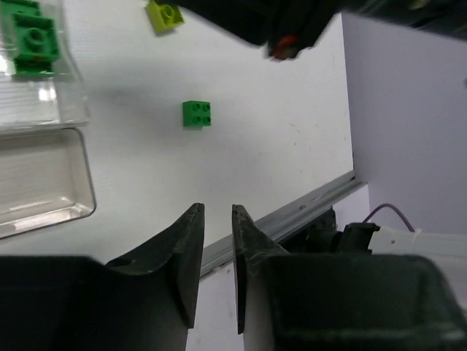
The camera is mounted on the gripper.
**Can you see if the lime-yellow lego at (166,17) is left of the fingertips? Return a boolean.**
True

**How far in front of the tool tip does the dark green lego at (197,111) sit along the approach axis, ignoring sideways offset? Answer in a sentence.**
To be level with the dark green lego at (197,111), the gripper must still advance 0.218 meters.

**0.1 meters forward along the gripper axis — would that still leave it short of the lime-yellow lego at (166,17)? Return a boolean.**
True

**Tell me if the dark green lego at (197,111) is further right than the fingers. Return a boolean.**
False

